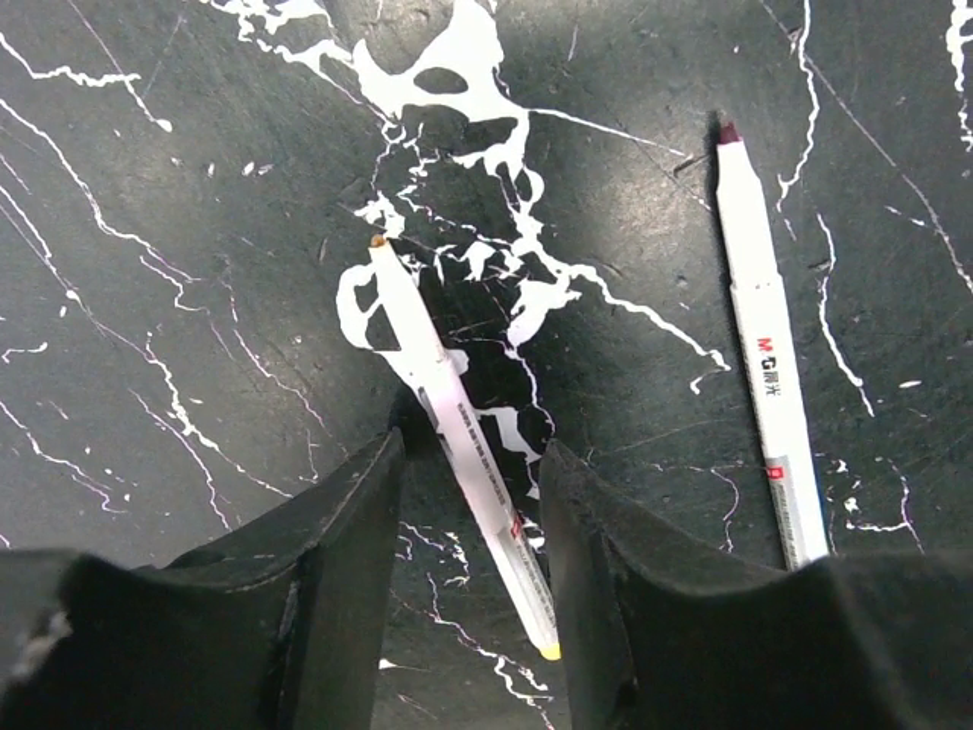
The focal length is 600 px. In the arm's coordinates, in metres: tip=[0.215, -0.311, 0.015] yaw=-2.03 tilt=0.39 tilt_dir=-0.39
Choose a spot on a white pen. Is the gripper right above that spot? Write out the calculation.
White pen: at (762, 318)
Where the gripper would land: (468, 444)
Gap right in the picture ≈ 0.061 m
Gap up in the picture ≈ 0.039 m
Picture right, in the arm's axes = (cos(yaw), sin(yaw)) = (cos(-2.03), sin(-2.03)) = (-0.443, -0.896)
Picture up, in the arm's axes = (-sin(yaw), cos(yaw)) = (0.896, -0.443)
Move = gap right * picture right + gap up * picture up = 0.061 * (-0.443, -0.896) + 0.039 * (0.896, -0.443) = (0.008, -0.072) m
Goal = tip + move = (0.215, -0.311) + (0.008, -0.072) = (0.223, -0.383) m
Length of the move = sqrt(0.008^2 + (-0.072)^2) = 0.072 m
Lined up (within 0.02 m)? 0.072 >= 0.02, so no
